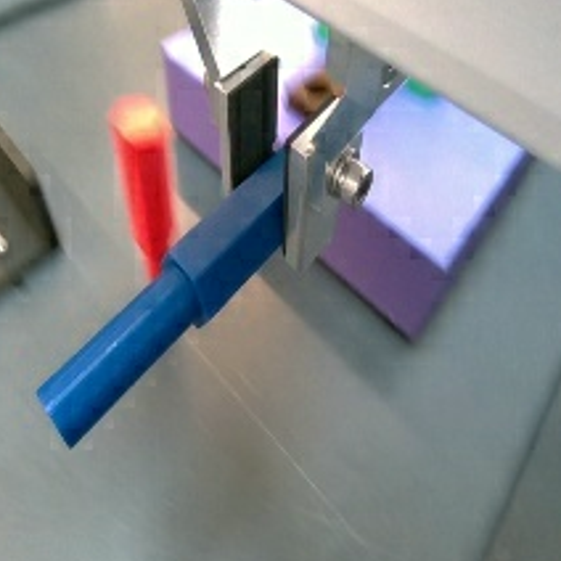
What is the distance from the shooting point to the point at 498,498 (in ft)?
0.698

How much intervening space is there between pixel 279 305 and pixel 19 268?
0.166m

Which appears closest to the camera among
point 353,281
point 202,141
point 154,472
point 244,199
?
point 244,199

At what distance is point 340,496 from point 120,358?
0.134m

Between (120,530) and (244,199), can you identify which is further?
(120,530)

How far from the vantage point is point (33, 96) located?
1.174ft

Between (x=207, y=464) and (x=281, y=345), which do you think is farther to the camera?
(x=281, y=345)

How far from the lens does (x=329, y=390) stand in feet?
0.773

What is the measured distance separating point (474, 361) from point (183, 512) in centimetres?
18.1

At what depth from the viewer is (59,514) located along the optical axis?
187 mm

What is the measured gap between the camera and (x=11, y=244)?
261 mm

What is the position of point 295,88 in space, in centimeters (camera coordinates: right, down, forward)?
(0.9, -9.4, 27.3)

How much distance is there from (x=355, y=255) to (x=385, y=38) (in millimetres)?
187

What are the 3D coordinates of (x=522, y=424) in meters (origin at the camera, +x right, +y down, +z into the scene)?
(0.135, 0.061, 0.236)

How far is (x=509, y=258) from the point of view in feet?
0.992

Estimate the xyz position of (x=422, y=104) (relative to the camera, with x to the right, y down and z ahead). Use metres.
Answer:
(0.097, -0.091, 0.294)

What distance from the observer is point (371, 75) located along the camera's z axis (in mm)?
113

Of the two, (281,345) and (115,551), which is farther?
(281,345)

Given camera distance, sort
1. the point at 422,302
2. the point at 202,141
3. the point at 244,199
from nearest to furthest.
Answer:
the point at 244,199, the point at 422,302, the point at 202,141

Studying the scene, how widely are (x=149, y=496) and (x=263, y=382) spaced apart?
76 millimetres

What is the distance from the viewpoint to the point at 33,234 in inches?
10.50

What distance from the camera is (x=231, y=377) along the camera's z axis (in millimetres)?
234

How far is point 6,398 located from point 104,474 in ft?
0.224
